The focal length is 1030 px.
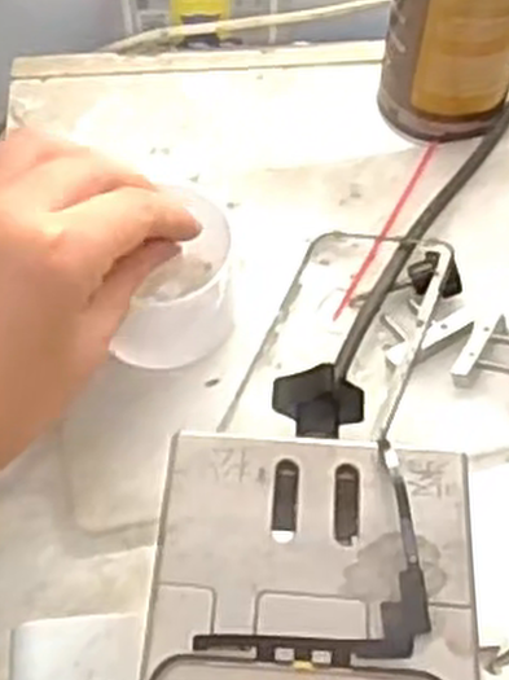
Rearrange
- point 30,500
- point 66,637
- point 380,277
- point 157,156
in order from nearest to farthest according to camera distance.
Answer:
point 66,637 → point 30,500 → point 380,277 → point 157,156

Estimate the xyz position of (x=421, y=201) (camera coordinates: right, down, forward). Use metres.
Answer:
(0.079, -0.066, 0.487)

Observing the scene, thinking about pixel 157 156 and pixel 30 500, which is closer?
pixel 30 500

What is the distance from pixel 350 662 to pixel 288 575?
0.024 metres

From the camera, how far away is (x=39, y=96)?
1.765ft

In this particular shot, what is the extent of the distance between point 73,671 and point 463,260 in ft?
0.856

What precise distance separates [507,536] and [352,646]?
19.5 centimetres

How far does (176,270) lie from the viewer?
1.488 ft

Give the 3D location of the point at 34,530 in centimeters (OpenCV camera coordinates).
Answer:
(-8.6, 7.4, 40.8)

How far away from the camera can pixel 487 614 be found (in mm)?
400

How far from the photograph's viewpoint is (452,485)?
0.852ft

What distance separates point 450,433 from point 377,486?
7.05 inches

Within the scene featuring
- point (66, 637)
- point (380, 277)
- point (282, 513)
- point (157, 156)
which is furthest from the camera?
point (157, 156)

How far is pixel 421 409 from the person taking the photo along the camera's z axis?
1.423 ft

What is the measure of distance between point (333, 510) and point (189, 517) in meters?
0.035

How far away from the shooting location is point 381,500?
25.7cm

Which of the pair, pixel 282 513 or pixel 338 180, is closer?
pixel 282 513

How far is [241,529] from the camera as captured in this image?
0.253 metres

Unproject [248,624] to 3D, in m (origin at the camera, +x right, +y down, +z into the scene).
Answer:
(-0.002, 0.064, 0.240)

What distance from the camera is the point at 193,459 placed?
0.263 m

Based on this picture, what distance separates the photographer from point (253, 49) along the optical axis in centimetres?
55.4

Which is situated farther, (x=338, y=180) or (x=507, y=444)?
(x=338, y=180)

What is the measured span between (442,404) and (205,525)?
8.03 inches
